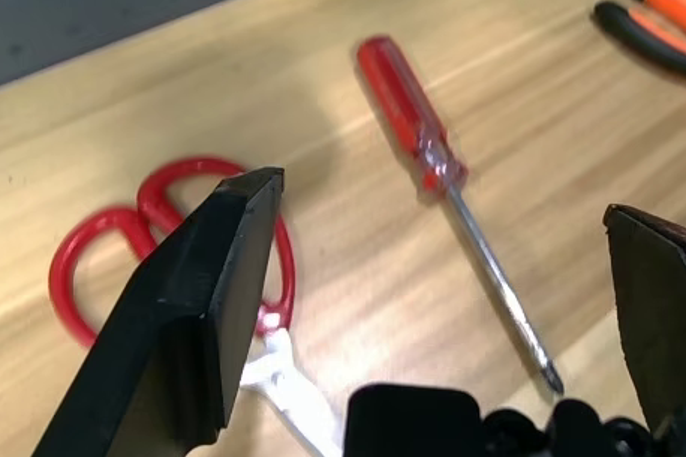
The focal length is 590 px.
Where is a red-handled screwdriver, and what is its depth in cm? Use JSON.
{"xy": [418, 129], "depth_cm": 27.1}
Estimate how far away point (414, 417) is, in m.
0.06
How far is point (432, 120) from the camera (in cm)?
27.5
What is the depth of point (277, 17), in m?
0.31
